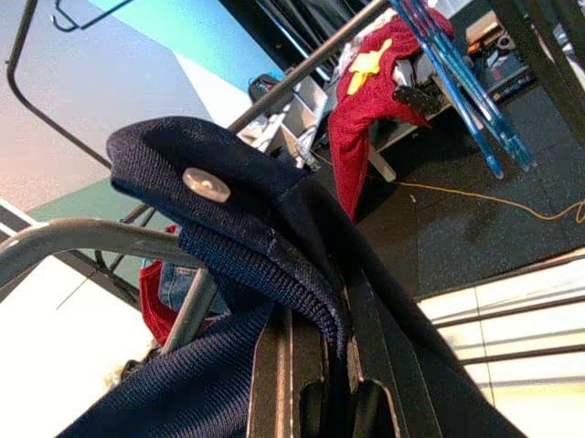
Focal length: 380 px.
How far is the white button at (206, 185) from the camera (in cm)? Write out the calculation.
Physical size ≈ 1.1 cm
Edge pixels: (184, 174), (229, 197)
Apparent size = √((229 − 184)² + (197 − 174)²) = 51 px
Depth = focal length × physical size ÷ apparent size = 380 × 1.1 ÷ 51 = 8.2 cm
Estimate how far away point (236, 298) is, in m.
0.092
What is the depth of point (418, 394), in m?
0.063
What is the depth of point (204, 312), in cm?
11.2
